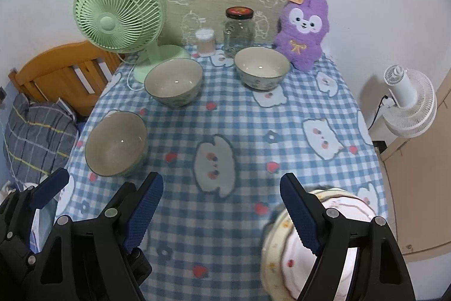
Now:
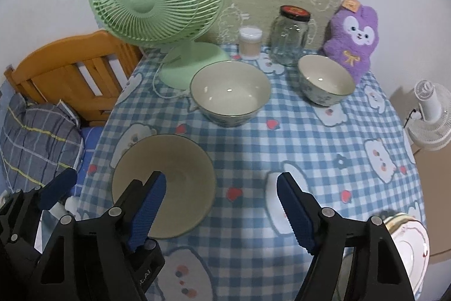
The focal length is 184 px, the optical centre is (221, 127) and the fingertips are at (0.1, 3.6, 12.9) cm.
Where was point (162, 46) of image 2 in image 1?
[133, 51]
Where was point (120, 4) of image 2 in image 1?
[94, 25]
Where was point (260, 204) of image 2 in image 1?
[189, 166]
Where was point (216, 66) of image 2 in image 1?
[166, 64]
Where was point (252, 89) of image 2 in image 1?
[193, 79]
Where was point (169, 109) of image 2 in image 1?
[136, 98]
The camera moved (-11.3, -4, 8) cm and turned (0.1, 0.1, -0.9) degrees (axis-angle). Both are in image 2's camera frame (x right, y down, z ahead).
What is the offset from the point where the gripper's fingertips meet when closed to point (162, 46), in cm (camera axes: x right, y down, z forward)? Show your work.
Match in image 1: (133, 51)
Lens distortion: too large to triangulate
Estimated depth ≈ 28.9 cm
Right of the camera ≈ -10.2 cm
Down from the camera ≈ -14.0 cm
From the fingertips = (right, down, depth) - fingertips = (-10.2, -14.0, 28.9) - (0.1, 3.6, 12.9) = (-10.3, -17.6, 16.0) cm
Would the fingertips close on that exact spot? no
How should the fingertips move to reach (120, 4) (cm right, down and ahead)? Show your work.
Match in image 1: (94, 25)
Lens distortion: too large to triangulate
Estimated depth ≈ 18.0 cm
Right of the camera ≈ -13.7 cm
Down from the camera ≈ -16.6 cm
From the fingertips = (right, down, depth) - fingertips = (-13.7, -16.6, 18.0) - (0.1, 3.6, 12.9) = (-13.8, -20.2, 5.1) cm
Would the fingertips close on that exact spot? no
